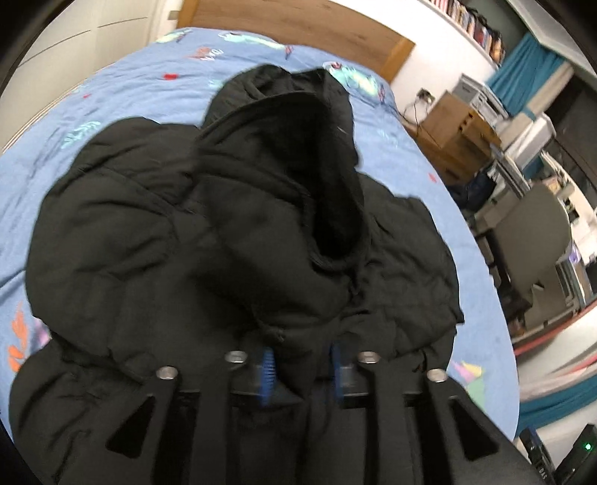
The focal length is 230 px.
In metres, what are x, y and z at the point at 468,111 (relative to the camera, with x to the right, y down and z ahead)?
(1.114, -0.953, 1.023)

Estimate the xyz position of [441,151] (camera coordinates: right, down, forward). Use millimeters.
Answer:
(989, -727, 1314)

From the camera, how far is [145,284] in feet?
0.491

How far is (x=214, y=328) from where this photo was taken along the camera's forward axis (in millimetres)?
142

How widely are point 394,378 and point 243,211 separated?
8.7 centimetres

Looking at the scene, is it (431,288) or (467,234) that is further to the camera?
(467,234)

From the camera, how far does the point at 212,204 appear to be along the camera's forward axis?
0.307ft

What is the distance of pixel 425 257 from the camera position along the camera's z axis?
0.231 metres

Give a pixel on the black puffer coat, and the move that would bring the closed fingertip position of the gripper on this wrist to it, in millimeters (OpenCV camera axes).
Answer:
[156,238], offset (-126, -48, 38)

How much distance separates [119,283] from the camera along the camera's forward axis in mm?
137

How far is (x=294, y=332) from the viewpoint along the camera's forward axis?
3.69 inches

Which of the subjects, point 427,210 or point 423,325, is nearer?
point 423,325

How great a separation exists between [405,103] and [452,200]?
4.168 feet

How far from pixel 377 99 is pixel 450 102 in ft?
2.761

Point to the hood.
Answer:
[298, 112]

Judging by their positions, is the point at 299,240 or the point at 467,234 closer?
the point at 299,240

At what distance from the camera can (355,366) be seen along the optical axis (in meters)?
0.077

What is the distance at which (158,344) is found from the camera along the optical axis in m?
0.127

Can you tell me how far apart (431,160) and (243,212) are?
1.738m
